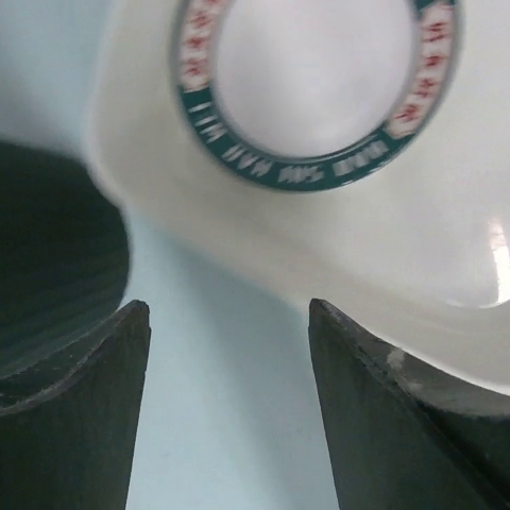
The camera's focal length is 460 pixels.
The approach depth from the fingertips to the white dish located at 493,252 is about 119 millimeters.
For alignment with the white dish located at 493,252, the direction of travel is right.
